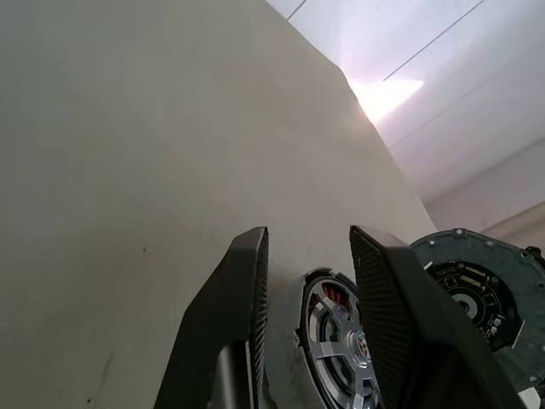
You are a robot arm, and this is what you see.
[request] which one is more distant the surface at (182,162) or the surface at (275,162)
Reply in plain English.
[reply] Out of the surface at (182,162) and the surface at (275,162), the one further from the camera is the surface at (275,162).
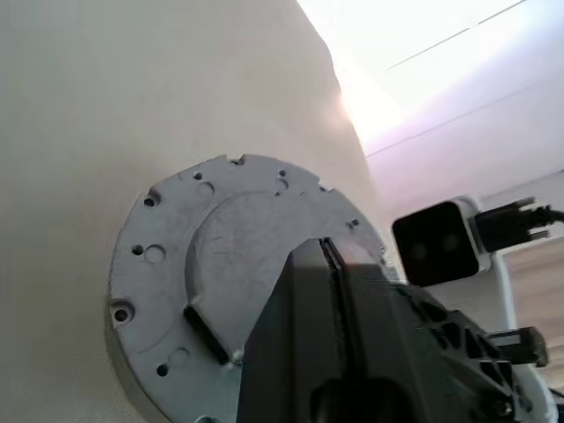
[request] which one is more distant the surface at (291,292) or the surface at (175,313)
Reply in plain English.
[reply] Out of the surface at (291,292) and the surface at (175,313), the one further from the camera is the surface at (175,313).
